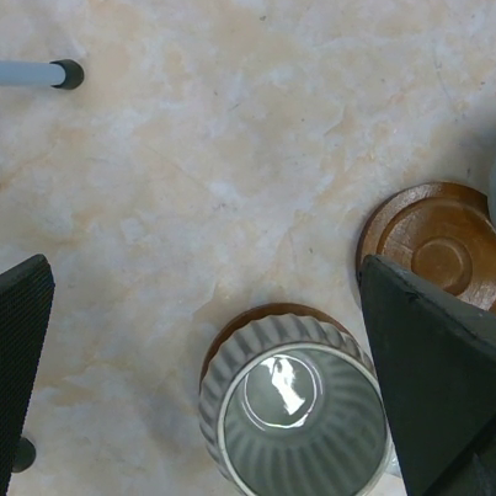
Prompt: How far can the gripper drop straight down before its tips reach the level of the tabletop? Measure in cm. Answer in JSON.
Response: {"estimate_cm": 20.3}

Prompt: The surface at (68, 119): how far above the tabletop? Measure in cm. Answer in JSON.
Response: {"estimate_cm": 0.0}

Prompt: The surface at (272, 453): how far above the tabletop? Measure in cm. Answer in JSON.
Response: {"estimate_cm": 2.2}

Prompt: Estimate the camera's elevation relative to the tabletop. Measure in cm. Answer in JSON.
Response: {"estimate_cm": 35.3}

